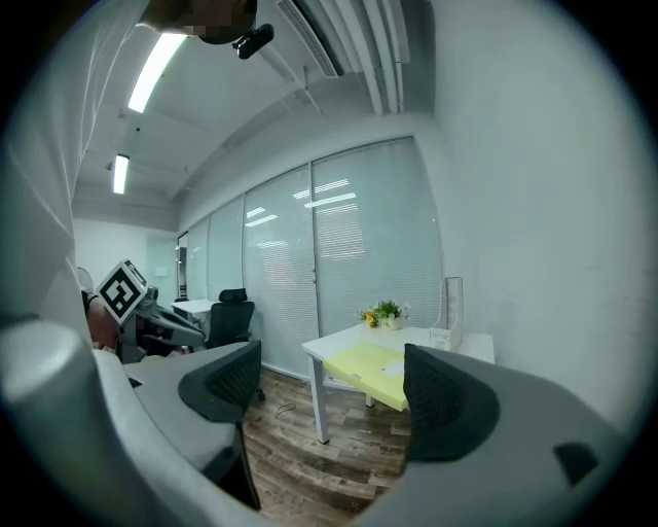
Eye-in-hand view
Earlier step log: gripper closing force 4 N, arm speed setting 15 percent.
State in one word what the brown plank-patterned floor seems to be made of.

Wood

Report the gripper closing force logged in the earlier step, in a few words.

4 N

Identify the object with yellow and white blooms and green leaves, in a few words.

A potted flower arrangement

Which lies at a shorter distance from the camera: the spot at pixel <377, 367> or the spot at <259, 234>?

The spot at pixel <377, 367> sits closer.

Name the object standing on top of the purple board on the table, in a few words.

The board is yellow, not purple.

